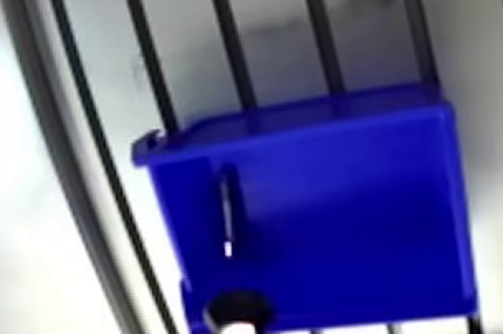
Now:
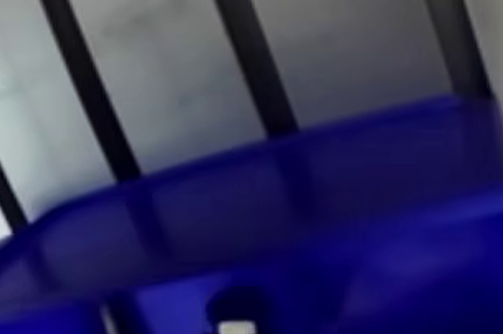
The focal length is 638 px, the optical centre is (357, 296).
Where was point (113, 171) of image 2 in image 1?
[241, 102]
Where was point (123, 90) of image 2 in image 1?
[254, 61]
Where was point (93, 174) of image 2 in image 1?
[228, 104]
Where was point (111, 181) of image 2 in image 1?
[239, 108]
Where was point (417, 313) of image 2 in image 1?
[394, 188]
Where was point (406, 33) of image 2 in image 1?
[400, 50]
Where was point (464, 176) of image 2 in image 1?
[420, 102]
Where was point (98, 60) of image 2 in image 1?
[243, 44]
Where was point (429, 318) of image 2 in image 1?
[400, 191]
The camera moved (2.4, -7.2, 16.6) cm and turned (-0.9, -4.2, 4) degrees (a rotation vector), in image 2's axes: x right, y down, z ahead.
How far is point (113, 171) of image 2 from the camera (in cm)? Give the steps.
In image 1: (241, 102)
Lens distortion: too large to triangulate
Depth by eye ≈ 17.5 cm
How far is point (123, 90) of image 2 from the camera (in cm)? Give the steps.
In image 1: (254, 61)
Lens distortion: too large to triangulate
Depth by eye ≈ 16.1 cm
